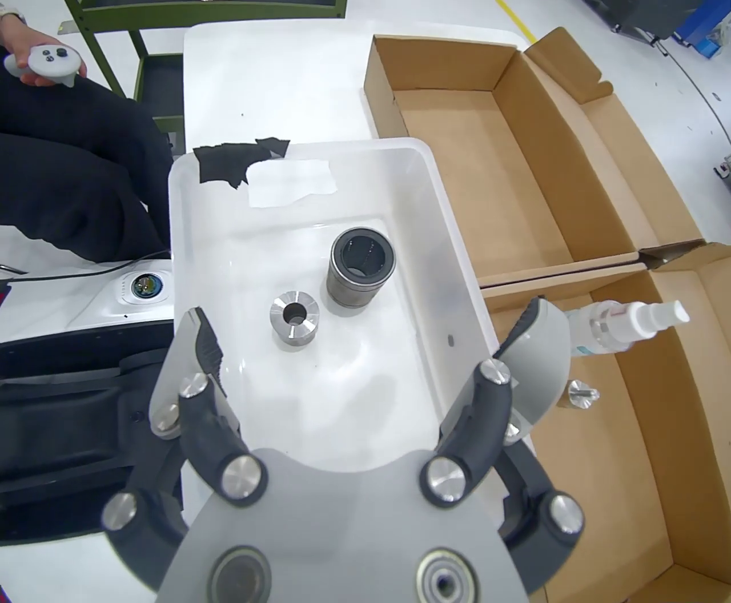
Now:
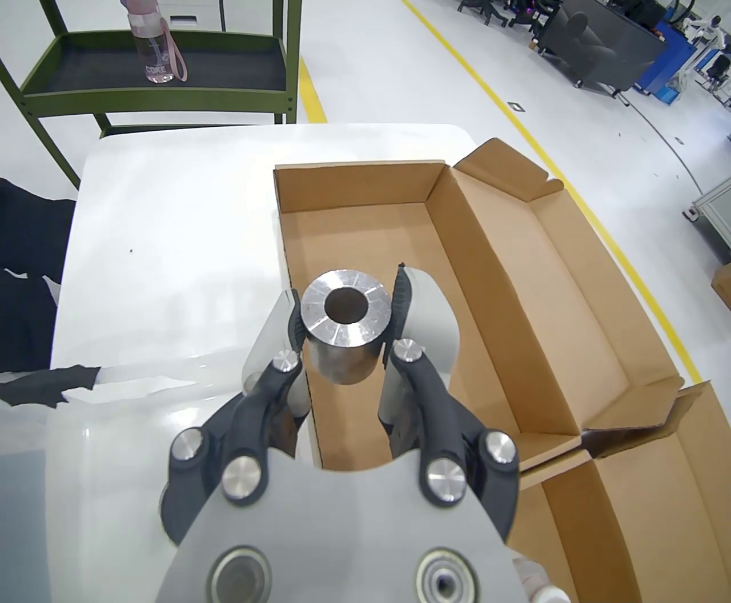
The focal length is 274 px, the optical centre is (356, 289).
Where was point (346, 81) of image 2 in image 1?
[375, 12]
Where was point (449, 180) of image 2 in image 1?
[520, 63]
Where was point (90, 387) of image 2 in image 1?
[282, 156]
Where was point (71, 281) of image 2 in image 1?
[192, 136]
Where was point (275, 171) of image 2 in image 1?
[375, 40]
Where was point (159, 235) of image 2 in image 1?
[264, 104]
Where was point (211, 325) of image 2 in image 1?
[321, 174]
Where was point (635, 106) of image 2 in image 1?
[673, 57]
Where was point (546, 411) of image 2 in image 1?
[607, 244]
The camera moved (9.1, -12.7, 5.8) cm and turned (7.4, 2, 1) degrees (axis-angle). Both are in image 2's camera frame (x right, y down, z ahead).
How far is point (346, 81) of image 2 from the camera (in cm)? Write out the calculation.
Match in image 1: (375, 12)
Lens distortion: too large to triangulate
Depth: about 163.4 cm
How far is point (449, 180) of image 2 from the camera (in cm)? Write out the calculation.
Match in image 1: (520, 63)
Lens distortion: too large to triangulate
Depth: about 33.1 cm
